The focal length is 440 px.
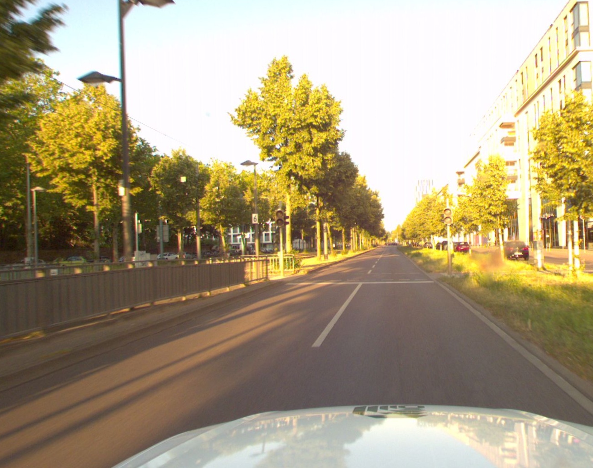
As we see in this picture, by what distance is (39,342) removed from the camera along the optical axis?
6.75 m

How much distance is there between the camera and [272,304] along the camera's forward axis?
450 inches

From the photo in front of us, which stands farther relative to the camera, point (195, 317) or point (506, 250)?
point (506, 250)

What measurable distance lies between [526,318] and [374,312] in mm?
3551

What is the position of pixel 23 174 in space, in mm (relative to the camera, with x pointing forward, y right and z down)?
(44205, -23096, -5112)

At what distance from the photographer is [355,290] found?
14266 millimetres

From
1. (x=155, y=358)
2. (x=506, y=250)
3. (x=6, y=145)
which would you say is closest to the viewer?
(x=155, y=358)

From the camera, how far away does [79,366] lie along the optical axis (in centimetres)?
632

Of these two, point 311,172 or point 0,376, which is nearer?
point 0,376

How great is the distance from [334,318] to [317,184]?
1818 cm

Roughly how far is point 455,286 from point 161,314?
8657 mm

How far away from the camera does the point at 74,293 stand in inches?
304

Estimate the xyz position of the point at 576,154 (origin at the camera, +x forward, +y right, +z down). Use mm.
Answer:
(12621, 8943, -2530)

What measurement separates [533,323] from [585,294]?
359cm

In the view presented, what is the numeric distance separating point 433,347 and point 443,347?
0.15 meters

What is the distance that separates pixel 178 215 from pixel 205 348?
30.0m

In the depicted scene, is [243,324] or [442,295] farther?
[442,295]

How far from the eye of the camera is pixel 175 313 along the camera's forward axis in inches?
381

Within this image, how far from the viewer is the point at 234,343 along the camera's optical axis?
7.05m

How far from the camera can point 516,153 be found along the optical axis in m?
60.0

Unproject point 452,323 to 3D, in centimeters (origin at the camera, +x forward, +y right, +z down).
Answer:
(766, 288, 163)

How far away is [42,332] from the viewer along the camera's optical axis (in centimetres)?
699

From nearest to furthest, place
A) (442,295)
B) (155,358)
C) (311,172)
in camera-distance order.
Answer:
(155,358)
(442,295)
(311,172)
